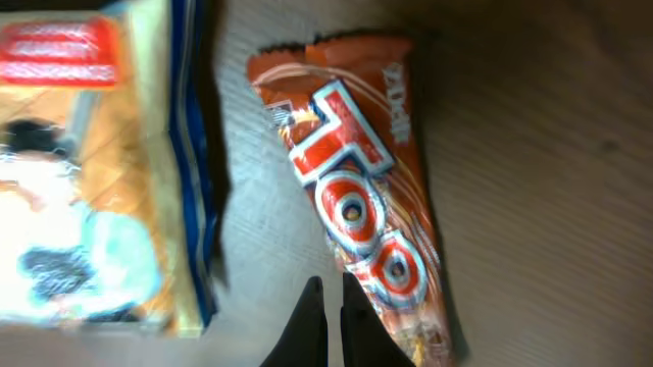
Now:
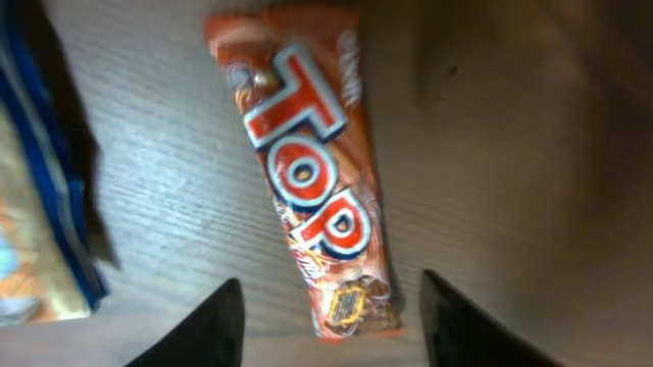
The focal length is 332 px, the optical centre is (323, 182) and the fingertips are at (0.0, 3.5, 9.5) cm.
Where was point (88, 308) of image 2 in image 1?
[203, 327]
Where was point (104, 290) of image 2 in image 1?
[216, 309]
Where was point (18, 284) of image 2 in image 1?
[159, 302]
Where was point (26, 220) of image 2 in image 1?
[174, 250]
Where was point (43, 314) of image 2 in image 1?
[170, 328]
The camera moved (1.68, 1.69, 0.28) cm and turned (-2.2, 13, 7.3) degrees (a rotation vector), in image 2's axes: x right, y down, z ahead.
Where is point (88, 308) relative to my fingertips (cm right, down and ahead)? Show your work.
Match in image 1: (203, 327)
Lens distortion: small
With the camera's turn undone = (203, 327) rotated by (2.2, -13, -7.3) degrees = (134, 347)
Shift in x = 134 − 88 = 46 px
Pixels from centre = 134 − 323 = -189 px
Depth = (focal length × move right − pixels from centre × move ahead) ÷ shift = (332 × 1.68 − (-189) × 0.28) ÷ 46 = (557.76 − (-52.92)) ÷ 46 = 610.68 ÷ 46 = 13.3 cm
Right of the camera = (x − centre x) × depth ÷ focal length = (88 − 323) × 13.3 ÷ 332 = -9.4 cm
Down from the camera = (y − centre y) × depth ÷ focal length = (308 − 182) × 13.3 ÷ 332 = 5.0 cm
From the fingertips = (right, down, depth) − fingertips = (-9.4, 5.0, 13.3) − (0.0, 3.5, 9.5) = (-9.4, 1.5, 3.8) cm
If I closed now, would that point be between the fingertips? no
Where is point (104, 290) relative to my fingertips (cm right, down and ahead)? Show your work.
Match in image 1: (216, 309)
Lens distortion: small
With the camera's turn undone = (216, 309) rotated by (2.2, -13, -7.3) degrees = (146, 325)
Shift in x = 146 − 104 = 42 px
Pixels from centre = 146 − 323 = -177 px
Depth = (focal length × move right − pixels from centre × move ahead) ÷ shift = (332 × 1.68 − (-177) × 0.28) ÷ 42 = (557.76 − (-49.56)) ÷ 42 = 607.32 ÷ 42 = 14.5 cm
Right of the camera ≈ -9.7 cm
Down from the camera ≈ 4.8 cm
From the fingertips = (right, down, depth) − fingertips = (-9.7, 4.8, 14.5) − (0.0, 3.5, 9.5) = (-9.7, 1.3, 5.0) cm
If I closed now, would that point be between the fingertips? no
